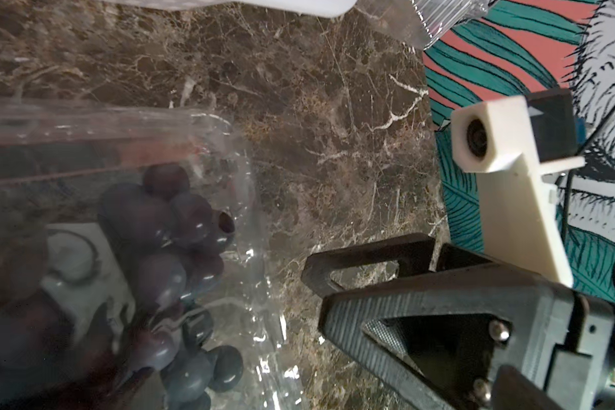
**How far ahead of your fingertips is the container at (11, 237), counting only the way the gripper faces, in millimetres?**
Around 54 millimetres.

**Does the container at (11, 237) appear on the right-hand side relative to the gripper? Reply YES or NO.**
NO.

